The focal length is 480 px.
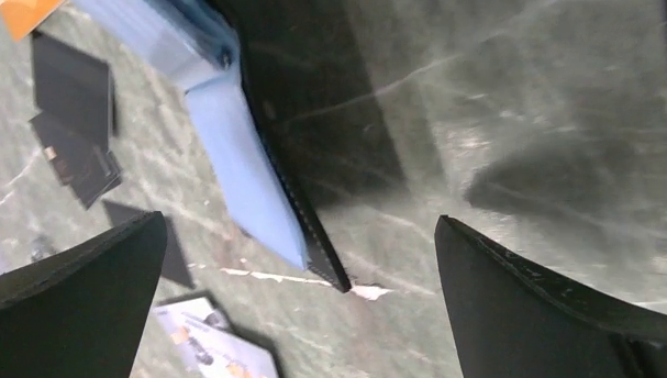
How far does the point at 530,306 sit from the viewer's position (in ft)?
0.28

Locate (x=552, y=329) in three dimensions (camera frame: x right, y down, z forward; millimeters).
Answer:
(35, 22, 78)

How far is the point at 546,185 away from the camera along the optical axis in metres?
0.14

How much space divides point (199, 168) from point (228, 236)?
1.57 inches

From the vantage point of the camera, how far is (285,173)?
0.468 ft

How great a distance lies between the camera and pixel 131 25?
13.5 centimetres

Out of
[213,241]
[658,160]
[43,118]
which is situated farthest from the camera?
[43,118]

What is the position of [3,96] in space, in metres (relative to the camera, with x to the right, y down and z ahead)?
(-0.262, -0.074, 0.362)

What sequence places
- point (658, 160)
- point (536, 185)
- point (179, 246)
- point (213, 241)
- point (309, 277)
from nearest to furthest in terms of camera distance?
point (658, 160)
point (536, 185)
point (309, 277)
point (213, 241)
point (179, 246)

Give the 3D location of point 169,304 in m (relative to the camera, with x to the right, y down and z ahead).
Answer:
(-0.113, 0.080, 0.328)

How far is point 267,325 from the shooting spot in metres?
0.27

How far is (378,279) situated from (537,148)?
0.09 meters

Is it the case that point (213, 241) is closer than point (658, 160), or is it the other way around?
point (658, 160)

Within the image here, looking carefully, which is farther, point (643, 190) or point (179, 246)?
point (179, 246)

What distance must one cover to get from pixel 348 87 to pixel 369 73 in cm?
1.1

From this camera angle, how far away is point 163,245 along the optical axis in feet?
0.48

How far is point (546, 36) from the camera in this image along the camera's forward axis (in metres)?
0.12

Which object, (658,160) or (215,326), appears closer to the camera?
(658,160)

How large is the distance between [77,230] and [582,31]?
39.4cm

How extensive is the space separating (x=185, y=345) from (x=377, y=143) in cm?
24.4

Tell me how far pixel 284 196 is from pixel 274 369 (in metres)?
0.17

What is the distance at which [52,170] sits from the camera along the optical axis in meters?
0.37

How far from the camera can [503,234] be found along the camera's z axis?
15.6 centimetres
